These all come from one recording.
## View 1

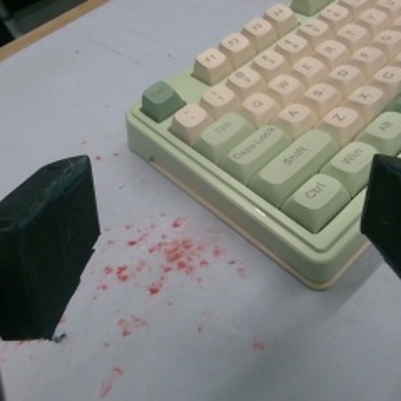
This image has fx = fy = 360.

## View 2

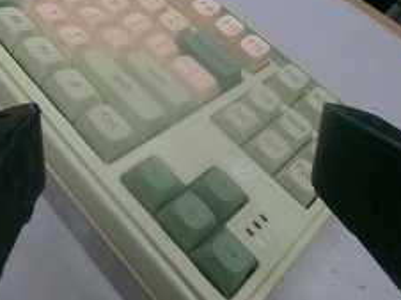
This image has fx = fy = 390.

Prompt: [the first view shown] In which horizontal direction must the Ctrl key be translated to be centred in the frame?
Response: left

